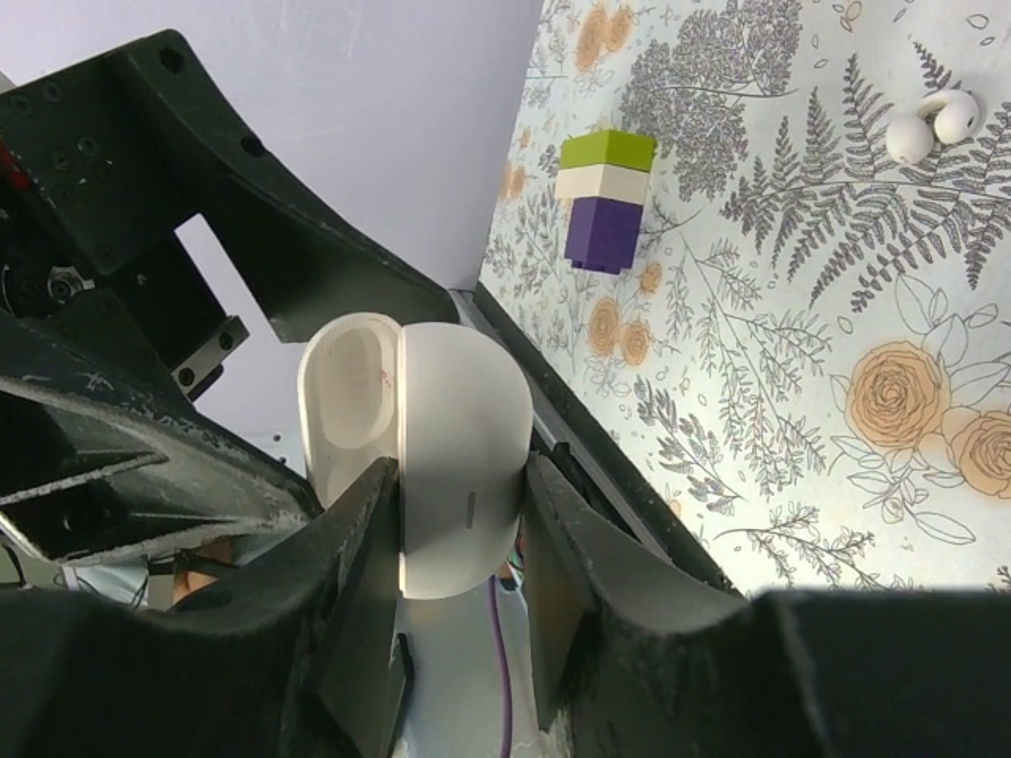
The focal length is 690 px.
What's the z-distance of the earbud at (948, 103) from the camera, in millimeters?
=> Around 229 millimeters.
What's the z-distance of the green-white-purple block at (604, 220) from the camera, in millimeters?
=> Around 408 millimeters.
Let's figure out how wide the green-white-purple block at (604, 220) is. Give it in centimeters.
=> About 4 centimeters across.
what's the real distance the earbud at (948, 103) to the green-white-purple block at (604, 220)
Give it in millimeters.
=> My estimate is 197 millimeters.
